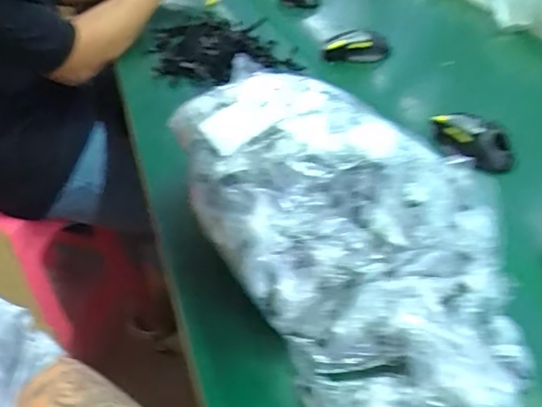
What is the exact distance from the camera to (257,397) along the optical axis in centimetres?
41.8

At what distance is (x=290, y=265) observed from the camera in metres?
0.425

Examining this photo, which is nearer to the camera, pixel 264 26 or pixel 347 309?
pixel 347 309

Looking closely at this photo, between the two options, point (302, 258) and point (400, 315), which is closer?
point (400, 315)

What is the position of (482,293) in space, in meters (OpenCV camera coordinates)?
(0.169, 0.073, 0.415)

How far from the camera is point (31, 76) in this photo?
2.731 feet

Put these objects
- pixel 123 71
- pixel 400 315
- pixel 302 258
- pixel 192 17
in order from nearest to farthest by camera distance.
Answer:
pixel 400 315 → pixel 302 258 → pixel 123 71 → pixel 192 17

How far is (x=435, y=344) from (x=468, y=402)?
4.5cm

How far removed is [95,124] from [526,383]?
77.9cm

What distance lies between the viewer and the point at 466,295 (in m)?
0.399

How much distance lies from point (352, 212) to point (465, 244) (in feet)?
0.326

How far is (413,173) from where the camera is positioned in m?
0.440

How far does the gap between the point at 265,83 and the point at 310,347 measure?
0.249 metres

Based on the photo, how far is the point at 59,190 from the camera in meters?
0.961

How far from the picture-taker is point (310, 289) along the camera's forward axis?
1.398ft

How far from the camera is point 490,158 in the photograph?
58.8cm

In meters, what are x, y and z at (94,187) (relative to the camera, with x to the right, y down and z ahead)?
(-0.317, -0.030, 0.929)

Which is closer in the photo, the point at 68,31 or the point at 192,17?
the point at 68,31

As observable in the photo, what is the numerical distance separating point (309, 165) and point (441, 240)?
128mm

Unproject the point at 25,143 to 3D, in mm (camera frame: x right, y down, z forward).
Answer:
(-433, -106, 912)

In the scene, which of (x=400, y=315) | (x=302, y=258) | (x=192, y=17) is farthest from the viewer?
(x=192, y=17)

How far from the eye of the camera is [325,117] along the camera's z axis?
1.452 feet

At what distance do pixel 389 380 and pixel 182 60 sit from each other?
61.9 centimetres
